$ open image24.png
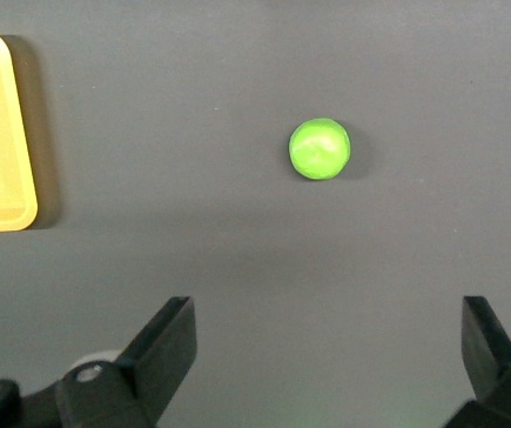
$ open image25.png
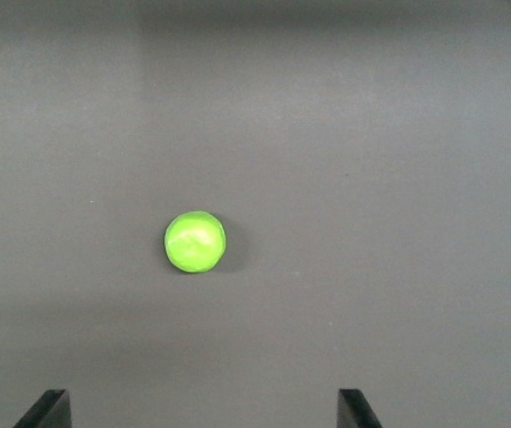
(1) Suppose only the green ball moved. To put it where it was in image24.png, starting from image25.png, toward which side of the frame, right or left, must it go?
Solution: right
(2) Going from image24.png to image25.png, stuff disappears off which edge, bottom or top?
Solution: bottom
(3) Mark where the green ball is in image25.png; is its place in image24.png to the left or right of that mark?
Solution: right
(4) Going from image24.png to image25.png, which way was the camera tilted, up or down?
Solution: up
